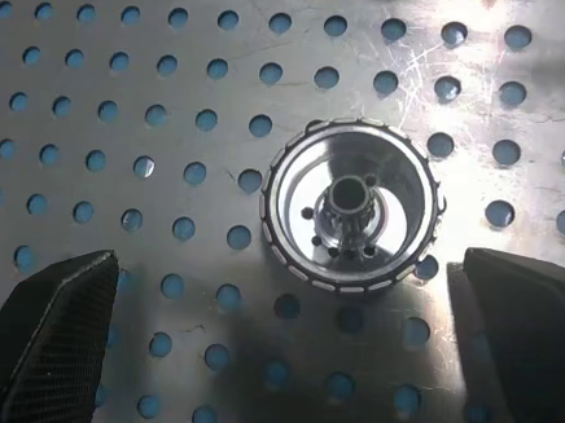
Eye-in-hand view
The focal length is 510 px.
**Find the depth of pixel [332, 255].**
10.6 cm

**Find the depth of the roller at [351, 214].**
10.0 cm

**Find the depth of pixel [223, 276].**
12.2 cm

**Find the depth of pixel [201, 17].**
14.2 cm

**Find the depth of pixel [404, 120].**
12.8 cm

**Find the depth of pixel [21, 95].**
14.4 cm

